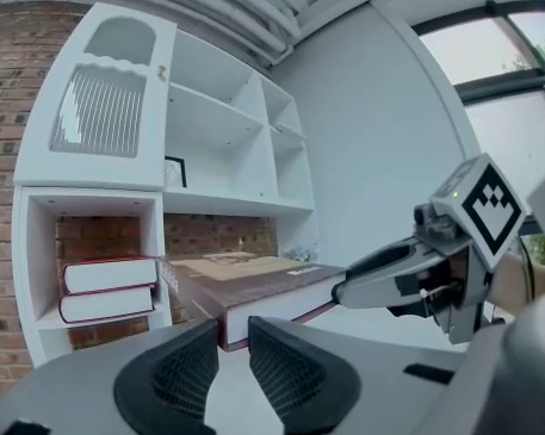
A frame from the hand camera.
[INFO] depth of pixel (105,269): 0.212 metres.
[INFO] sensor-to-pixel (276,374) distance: 0.076 metres.
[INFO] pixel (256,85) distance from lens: 0.719 metres.
